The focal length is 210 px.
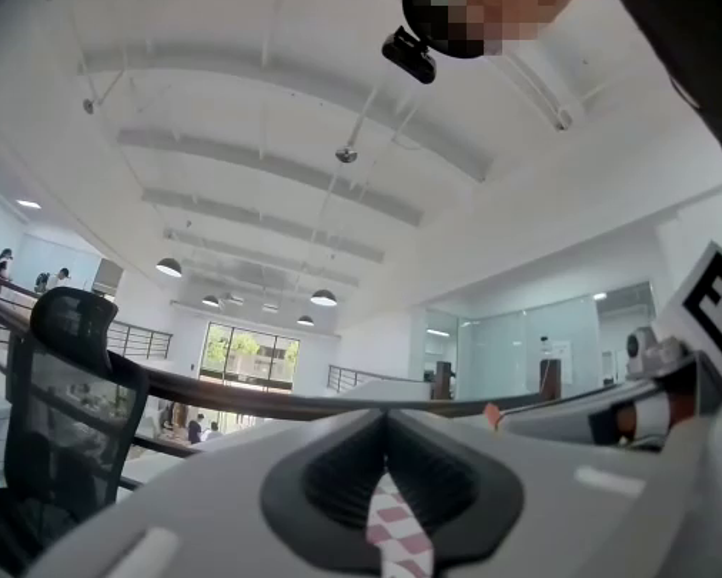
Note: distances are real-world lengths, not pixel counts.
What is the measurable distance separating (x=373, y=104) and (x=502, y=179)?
5.680 ft

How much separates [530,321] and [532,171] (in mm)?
2560

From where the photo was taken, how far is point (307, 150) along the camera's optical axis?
8.904ft

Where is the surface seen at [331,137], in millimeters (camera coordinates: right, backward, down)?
(-396, -2472, -1937)

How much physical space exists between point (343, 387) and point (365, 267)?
295.9 cm

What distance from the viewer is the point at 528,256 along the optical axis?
1.766 m

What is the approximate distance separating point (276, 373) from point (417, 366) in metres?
3.776

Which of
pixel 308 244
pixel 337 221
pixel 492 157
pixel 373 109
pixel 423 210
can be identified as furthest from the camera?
pixel 308 244

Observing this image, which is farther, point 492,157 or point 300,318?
point 300,318

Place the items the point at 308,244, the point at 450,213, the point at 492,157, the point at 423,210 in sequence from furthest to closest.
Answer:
the point at 308,244
the point at 423,210
the point at 450,213
the point at 492,157

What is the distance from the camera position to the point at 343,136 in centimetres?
243.7

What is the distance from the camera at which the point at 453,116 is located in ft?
6.142

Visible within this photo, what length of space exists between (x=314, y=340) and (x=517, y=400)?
5.255 meters

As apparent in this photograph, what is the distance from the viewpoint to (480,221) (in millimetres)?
2452

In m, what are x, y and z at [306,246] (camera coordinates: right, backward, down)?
(-1.180, -4.563, -0.924)

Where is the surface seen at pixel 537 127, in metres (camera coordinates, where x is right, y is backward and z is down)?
(1.858, -1.609, -1.809)

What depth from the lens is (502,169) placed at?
2191mm

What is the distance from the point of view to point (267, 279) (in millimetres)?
5615

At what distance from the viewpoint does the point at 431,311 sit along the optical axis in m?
4.073

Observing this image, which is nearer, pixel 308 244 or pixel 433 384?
pixel 433 384

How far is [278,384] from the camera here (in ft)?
17.131

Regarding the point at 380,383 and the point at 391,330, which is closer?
the point at 380,383

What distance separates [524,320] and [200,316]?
7.627 meters
